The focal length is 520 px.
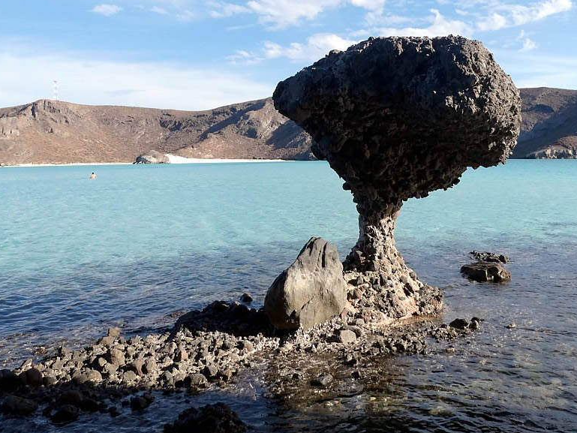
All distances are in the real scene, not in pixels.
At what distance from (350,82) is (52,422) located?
38.2 ft

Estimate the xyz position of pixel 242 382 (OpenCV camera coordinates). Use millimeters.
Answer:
(-1031, 3883, 12451)

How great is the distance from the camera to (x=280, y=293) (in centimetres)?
1476

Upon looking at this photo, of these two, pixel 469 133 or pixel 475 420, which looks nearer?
pixel 475 420

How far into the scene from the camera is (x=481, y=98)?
13.9 metres

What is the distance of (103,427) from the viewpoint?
10.6m

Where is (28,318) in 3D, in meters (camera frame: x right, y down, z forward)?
(-8.80, 3.47, 18.98)

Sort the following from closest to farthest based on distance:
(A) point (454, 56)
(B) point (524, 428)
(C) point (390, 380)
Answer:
(B) point (524, 428) → (C) point (390, 380) → (A) point (454, 56)

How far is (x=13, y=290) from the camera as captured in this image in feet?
74.8

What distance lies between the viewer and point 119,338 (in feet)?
50.8

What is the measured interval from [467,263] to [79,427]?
738 inches

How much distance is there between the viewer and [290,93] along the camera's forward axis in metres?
17.2

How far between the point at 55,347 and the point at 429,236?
74.9 ft

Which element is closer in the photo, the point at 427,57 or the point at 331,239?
the point at 427,57

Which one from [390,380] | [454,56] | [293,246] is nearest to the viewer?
[390,380]

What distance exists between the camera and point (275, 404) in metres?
11.1

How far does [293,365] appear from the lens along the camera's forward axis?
1324 centimetres

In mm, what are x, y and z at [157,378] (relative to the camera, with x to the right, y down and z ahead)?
(-3007, 3792, 12688)

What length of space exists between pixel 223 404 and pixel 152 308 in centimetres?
950

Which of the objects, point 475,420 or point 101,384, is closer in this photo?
point 475,420

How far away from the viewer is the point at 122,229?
40.9m

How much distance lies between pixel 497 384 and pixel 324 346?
4.78 metres

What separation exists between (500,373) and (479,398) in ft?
4.98
